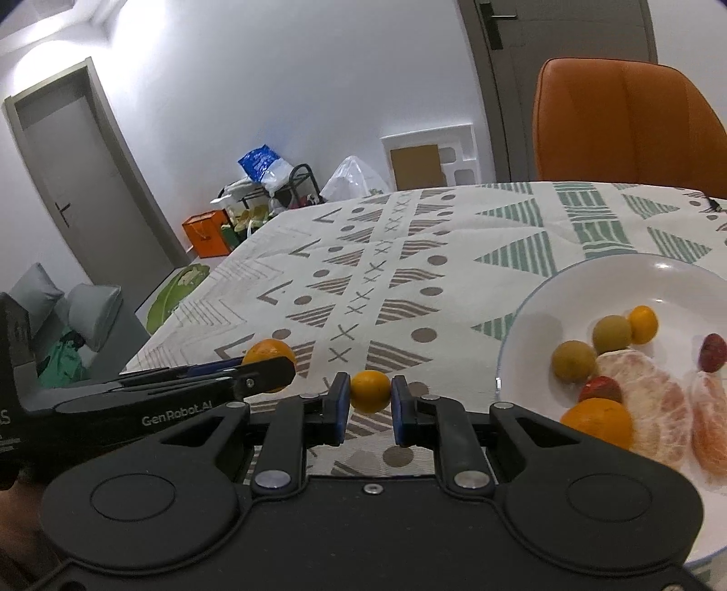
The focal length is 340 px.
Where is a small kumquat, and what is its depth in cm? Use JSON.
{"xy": [370, 391], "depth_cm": 12.9}
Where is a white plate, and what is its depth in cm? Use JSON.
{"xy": [535, 309], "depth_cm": 19.2}
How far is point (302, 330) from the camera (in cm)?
28.8
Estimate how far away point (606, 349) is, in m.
0.171
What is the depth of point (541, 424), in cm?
7.6
